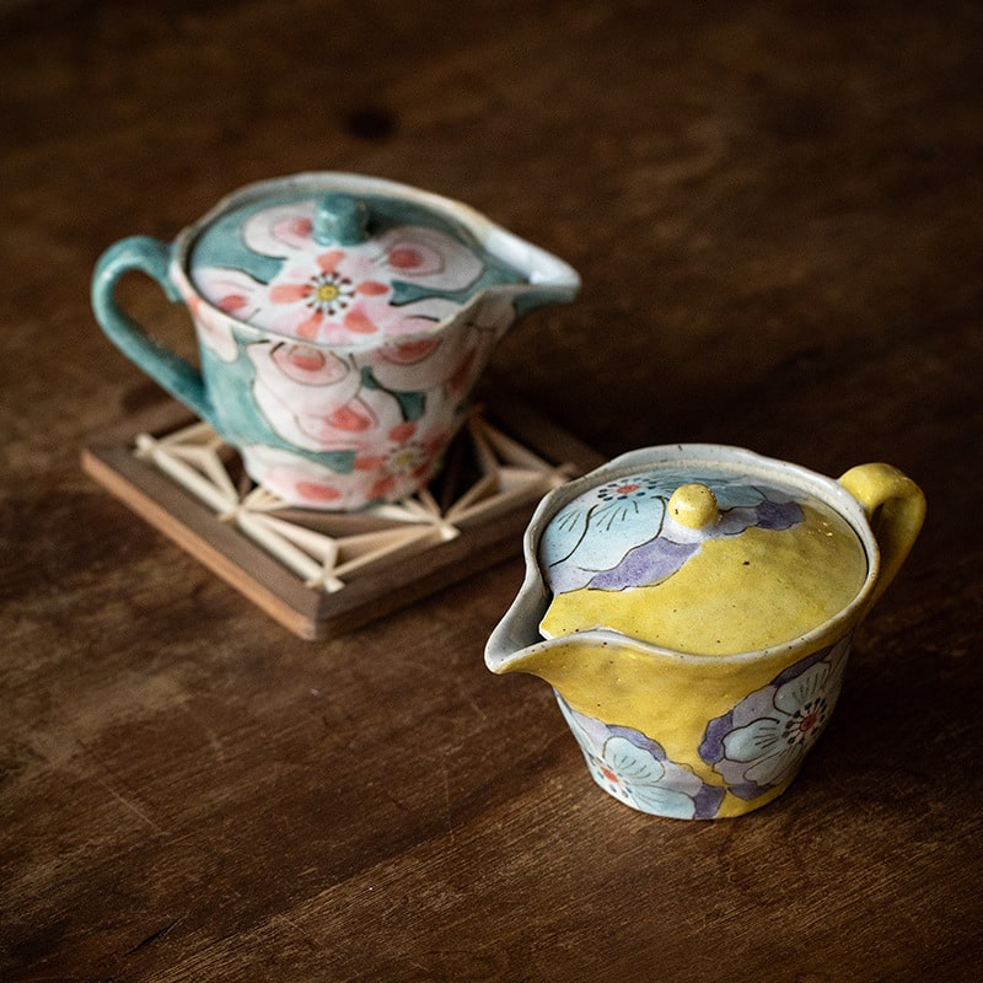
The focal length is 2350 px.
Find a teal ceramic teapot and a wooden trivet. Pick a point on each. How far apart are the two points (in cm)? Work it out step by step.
Teal ceramic teapot: at (332, 327), depth: about 71.2 cm
Wooden trivet: at (339, 544), depth: about 75.5 cm
Difference across the image: about 6.7 cm
Depth difference = 75.5 - 71.2 = 4.3 cm
Distance = sqrt(difference across the image^2 + depth difference^2) = sqrt(6.7^2 + 4.3^2) = 8.0 cm
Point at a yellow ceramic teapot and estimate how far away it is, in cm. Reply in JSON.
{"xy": [703, 614], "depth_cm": 61.9}
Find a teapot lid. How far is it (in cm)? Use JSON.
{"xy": [342, 262], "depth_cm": 72.2}
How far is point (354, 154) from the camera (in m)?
0.986
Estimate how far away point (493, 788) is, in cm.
68.6
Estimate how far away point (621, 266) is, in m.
0.911
